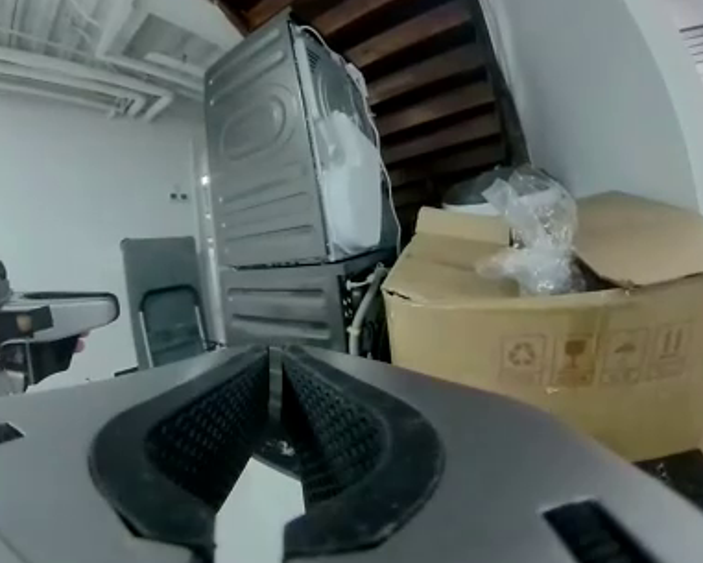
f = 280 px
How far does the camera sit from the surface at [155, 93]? 1405 mm
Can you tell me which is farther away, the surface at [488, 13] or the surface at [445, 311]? The surface at [488, 13]
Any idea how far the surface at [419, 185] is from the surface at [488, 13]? 1344 mm
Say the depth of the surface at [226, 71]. 765 mm
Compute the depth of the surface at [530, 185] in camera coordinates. 425 mm
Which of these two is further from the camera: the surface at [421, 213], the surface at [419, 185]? The surface at [419, 185]
